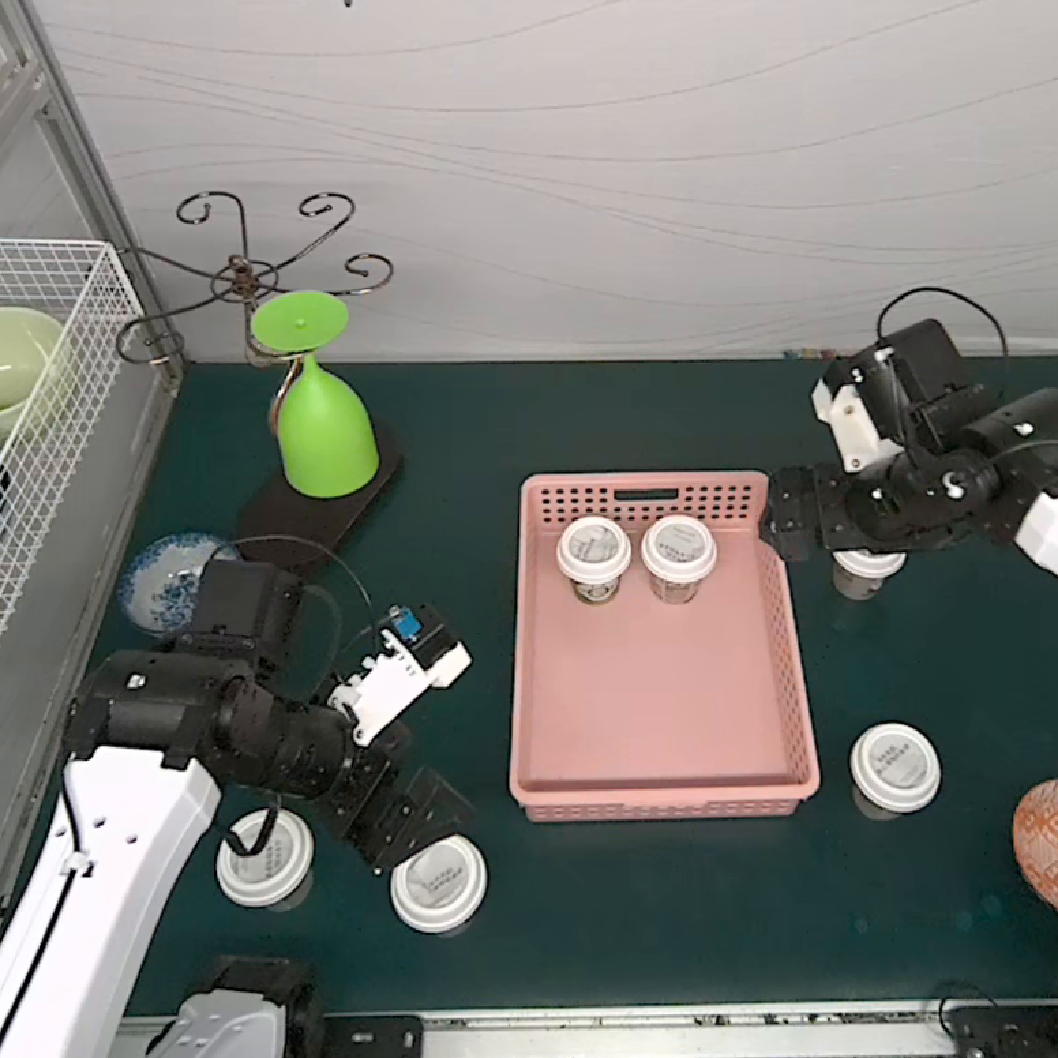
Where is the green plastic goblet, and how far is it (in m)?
(326, 441), 0.854 m
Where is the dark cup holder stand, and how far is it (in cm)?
(242, 278), 85.1 cm
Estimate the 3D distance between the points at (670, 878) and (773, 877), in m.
0.090
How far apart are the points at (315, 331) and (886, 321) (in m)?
0.437
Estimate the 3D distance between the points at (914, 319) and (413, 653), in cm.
38.6
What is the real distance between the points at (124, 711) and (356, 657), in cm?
16.0
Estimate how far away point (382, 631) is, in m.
0.668
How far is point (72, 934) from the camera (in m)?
0.436
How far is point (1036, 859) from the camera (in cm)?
84.4
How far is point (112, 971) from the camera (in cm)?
44.1
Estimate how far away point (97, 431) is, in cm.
75.5
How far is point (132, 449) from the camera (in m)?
1.187
